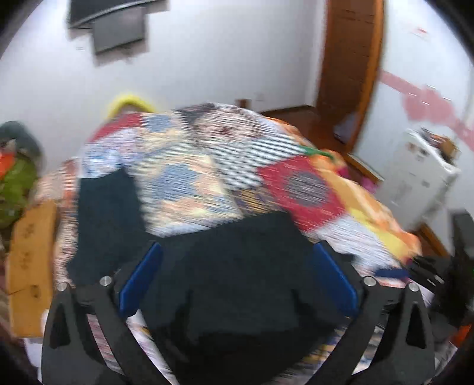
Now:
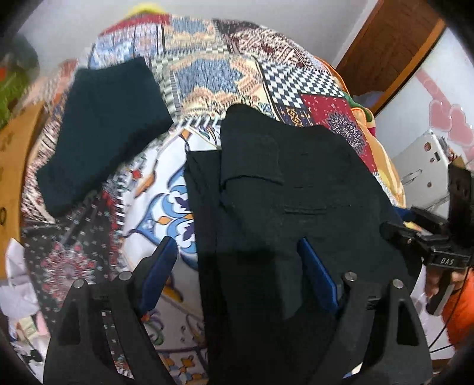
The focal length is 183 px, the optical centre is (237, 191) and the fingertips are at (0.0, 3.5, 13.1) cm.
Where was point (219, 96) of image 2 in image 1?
[180, 203]
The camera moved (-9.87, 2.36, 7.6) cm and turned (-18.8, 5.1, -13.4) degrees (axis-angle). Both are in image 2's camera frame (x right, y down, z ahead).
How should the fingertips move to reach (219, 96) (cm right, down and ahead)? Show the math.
Same point in image 1: (180, 203)
Lens distortion: noticeable, but triangulation still works here
Without the rotation = (180, 203) rotated by (18.8, -5.1, 13.4) degrees = (164, 125)
Parallax in x = 164 − 219 = -55 px
Pixels from centre = 164 − 237 = -73 px
Depth = (focal length × move right − pixels from centre × move ahead) ÷ parallax = (183 × (-9.87) − (-73) × 7.6) ÷ (-55) = (-1806.21 − (-554.8)) ÷ (-55) = -1251.41 ÷ (-55) = 22.8 cm
Right of the camera ≈ -2.6 cm
Down from the camera ≈ -13.1 cm
From the fingertips = (right, down, depth) − fingertips = (-2.6, -13.1, 22.8) − (0.0, 3.5, 13.1) = (-2.6, -16.6, 9.7) cm
Is that point where the fingertips would close? no
